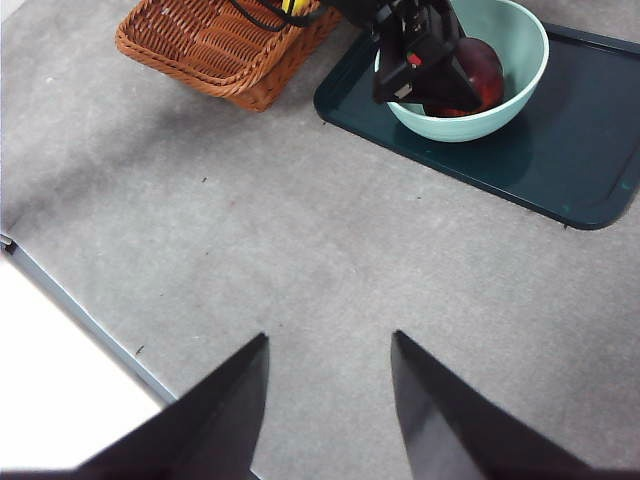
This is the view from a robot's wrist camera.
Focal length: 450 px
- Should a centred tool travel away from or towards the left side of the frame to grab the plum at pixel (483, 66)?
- away from
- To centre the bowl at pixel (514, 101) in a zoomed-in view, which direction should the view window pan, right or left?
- right
